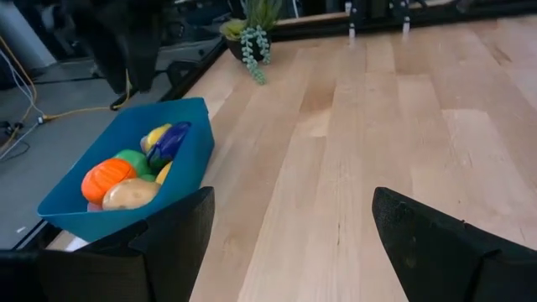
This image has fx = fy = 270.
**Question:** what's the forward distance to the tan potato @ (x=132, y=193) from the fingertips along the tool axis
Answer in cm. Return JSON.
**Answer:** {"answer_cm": 12.3}

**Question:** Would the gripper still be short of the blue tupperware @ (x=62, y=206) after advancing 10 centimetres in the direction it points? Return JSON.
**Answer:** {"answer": true}

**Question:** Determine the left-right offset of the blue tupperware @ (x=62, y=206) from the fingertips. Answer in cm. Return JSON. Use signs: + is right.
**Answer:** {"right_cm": -22.0}

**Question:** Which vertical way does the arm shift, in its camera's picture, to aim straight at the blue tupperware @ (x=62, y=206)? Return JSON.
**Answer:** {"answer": "down"}

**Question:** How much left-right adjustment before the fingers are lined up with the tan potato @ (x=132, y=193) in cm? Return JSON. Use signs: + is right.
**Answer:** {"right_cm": -13.7}

